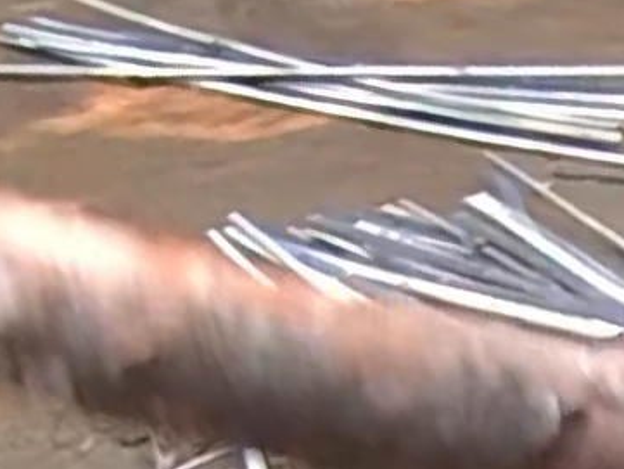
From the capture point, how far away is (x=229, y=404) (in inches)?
14.87

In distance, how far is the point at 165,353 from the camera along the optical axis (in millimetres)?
368

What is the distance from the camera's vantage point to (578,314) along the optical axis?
2153 mm

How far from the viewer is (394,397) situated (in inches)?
14.87

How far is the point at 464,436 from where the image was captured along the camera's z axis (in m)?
0.379

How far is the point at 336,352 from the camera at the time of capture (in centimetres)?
38.0

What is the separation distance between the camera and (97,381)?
36.9cm

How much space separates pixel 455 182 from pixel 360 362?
2475 millimetres

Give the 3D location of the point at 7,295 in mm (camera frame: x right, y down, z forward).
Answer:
(-90, 18, 371)

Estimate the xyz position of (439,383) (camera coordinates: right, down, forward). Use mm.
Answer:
(39, 45, 380)

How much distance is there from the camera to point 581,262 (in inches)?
92.17

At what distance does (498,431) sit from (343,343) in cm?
5.4

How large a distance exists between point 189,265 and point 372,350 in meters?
0.062

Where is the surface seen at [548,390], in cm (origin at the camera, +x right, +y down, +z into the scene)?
(7.2, 4.8, 38.2)

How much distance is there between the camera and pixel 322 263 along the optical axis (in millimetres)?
2546
